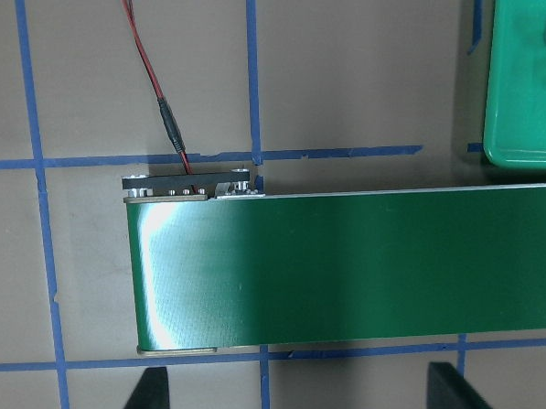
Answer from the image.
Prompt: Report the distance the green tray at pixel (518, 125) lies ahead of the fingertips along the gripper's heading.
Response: 32.7 cm

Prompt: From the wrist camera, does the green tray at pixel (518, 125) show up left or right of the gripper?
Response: right

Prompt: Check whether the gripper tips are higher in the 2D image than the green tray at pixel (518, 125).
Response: no

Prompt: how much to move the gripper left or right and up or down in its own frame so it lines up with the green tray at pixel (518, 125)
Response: right by 27.5 cm, up by 13.0 cm

